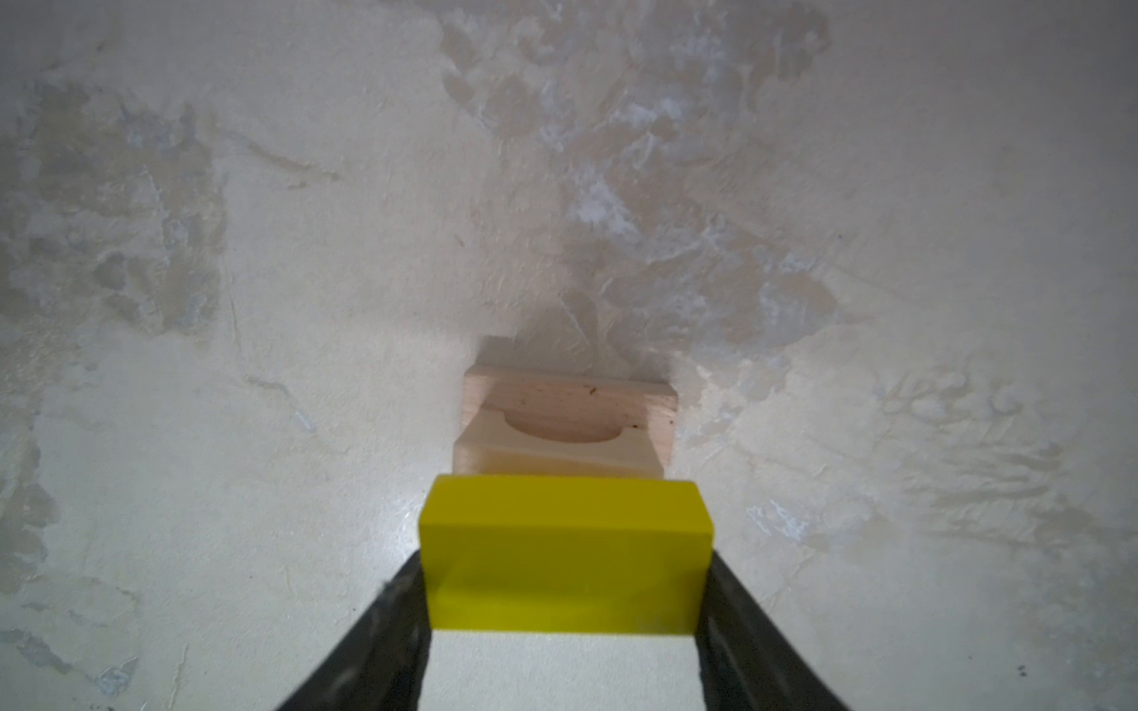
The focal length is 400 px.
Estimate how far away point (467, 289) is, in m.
0.149
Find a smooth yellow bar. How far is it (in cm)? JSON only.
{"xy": [547, 554], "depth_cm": 8.0}
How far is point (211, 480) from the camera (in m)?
0.167
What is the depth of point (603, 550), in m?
0.080
